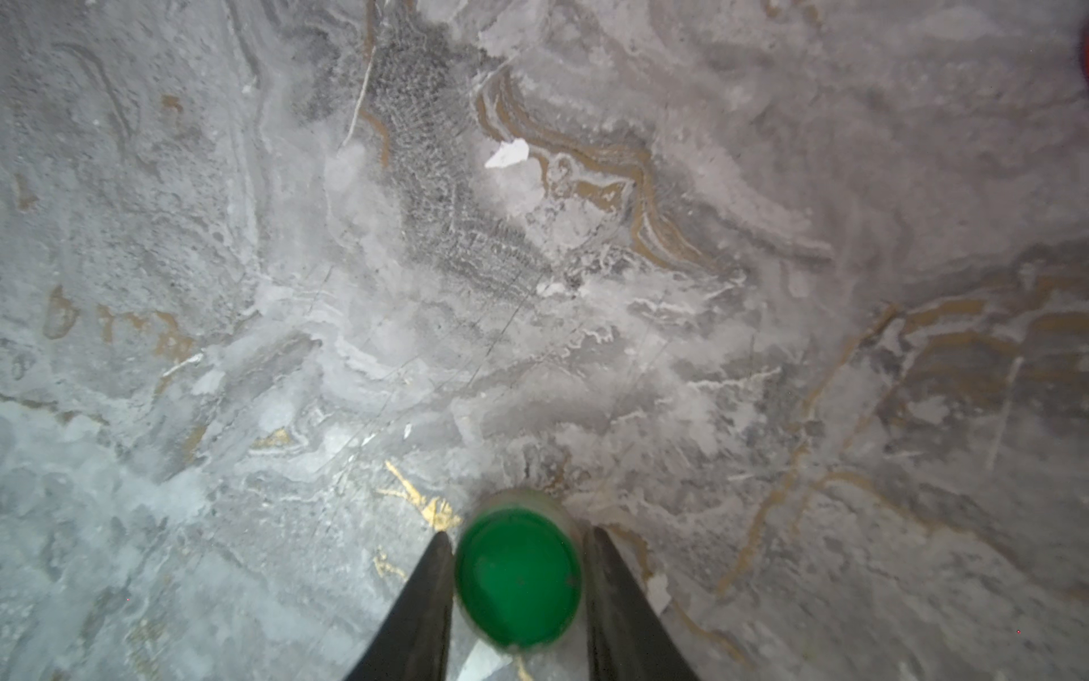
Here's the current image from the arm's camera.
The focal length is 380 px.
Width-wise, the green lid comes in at 0.028 m.
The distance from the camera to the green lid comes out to 0.084 m.
